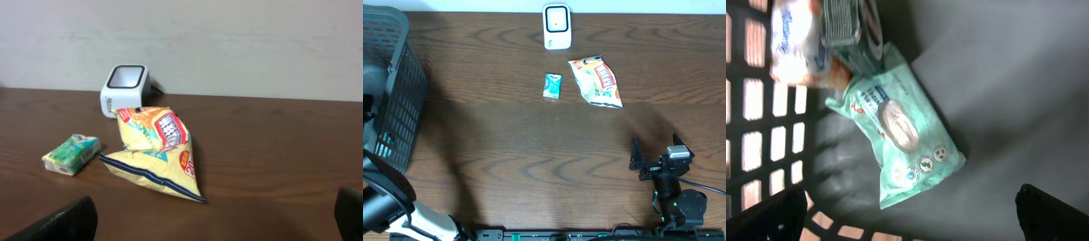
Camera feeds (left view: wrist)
What distance is the scanner near (126, 91) from the robot's fingertips? about 43.7 centimetres
How far is the small teal pack near (70, 153) in front of your fingers, counting only the direction they point? about 23.1 centimetres
The small teal pack near (70, 153) is on the left or the right of the end effector? left
